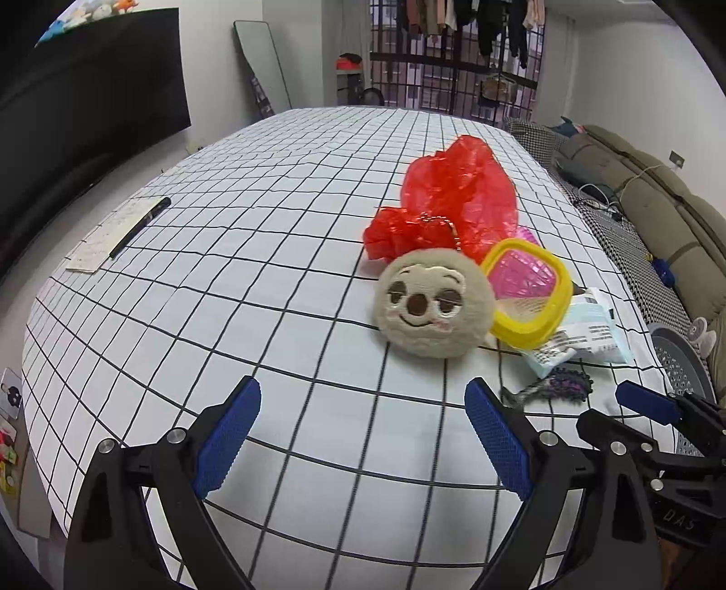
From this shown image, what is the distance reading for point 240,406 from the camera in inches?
3.58

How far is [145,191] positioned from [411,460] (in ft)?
2.031

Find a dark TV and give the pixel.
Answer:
[86, 91]

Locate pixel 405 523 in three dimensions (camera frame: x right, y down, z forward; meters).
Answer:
(0.021, 0.110, 0.106)

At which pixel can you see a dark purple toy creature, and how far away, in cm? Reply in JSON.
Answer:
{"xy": [551, 388], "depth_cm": 14.2}

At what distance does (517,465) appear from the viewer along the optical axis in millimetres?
62

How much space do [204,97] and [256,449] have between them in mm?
1964

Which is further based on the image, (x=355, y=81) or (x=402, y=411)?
(x=355, y=81)

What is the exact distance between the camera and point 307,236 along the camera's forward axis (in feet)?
0.854

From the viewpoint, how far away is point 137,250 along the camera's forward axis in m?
0.259

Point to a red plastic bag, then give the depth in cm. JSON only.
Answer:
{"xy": [458, 200], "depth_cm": 16.0}

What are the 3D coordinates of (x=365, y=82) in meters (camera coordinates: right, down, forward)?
(0.021, -2.791, 2.693)

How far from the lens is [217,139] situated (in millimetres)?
1442

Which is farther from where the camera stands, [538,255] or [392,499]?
[538,255]

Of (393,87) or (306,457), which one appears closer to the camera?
(306,457)

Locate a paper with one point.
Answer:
(113, 231)

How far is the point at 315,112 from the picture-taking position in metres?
0.779

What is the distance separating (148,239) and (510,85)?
368.5 cm

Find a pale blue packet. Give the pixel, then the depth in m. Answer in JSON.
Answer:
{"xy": [581, 336], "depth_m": 0.142}

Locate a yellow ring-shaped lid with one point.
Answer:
(529, 295)

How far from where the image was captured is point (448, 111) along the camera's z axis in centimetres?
298.1

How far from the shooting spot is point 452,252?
14.9 centimetres

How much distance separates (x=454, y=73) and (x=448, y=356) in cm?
401.2
